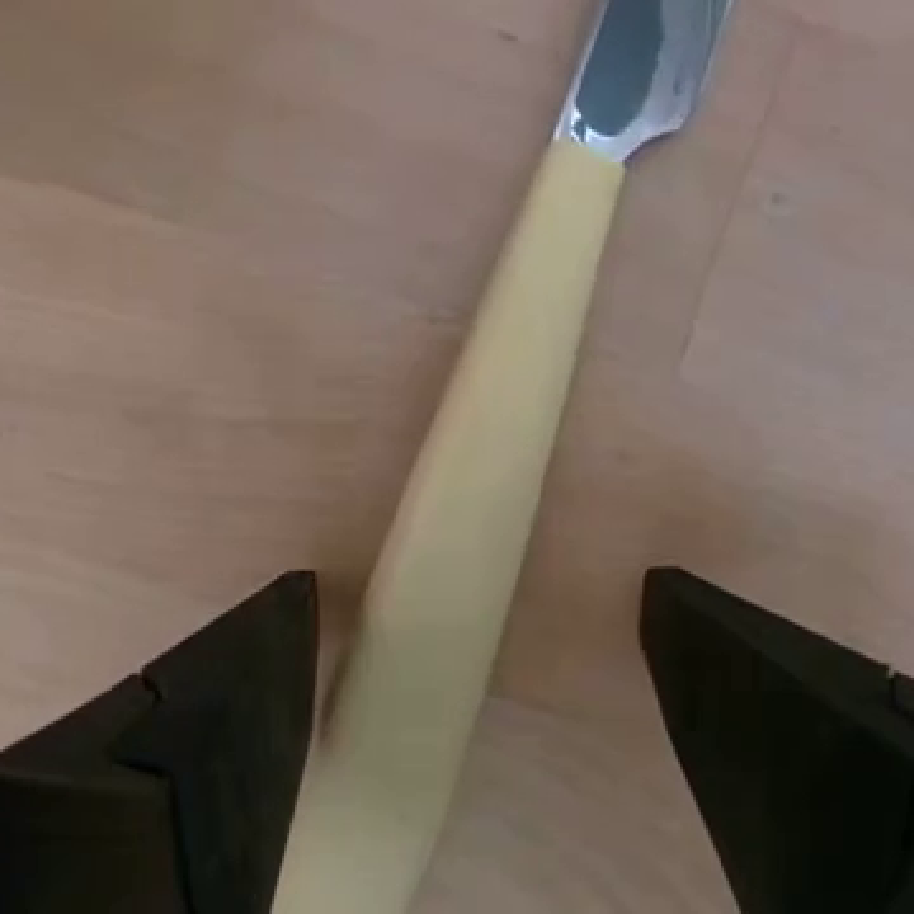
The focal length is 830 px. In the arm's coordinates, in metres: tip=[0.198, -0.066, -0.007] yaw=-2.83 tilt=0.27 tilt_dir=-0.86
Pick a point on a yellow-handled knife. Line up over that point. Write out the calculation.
Yellow-handled knife: pixel (463, 559)
Going straight down, the gripper lands at: (479, 603)
Error right in the image: about -0.002 m
Error up in the image: about 0.008 m
Image right, in the arm's axes = (cos(yaw), sin(yaw)) = (cos(-2.83), sin(-2.83)) = (-0.952, -0.307)
Image up, in the arm's axes = (-sin(yaw), cos(yaw)) = (0.307, -0.952)
Move = error right * image right + error up * image up = -0.002 * (-0.952, -0.307) + 0.008 * (0.307, -0.952) = (0.004, -0.007) m
New position = tip + move = (0.198, -0.066) + (0.004, -0.007) = (0.202, -0.073) m
Length of the move = sqrt(0.004^2 + (-0.007)^2) = 0.008 m
Lined up already (within 0.02 m)? 0.008 < 0.02, so yes
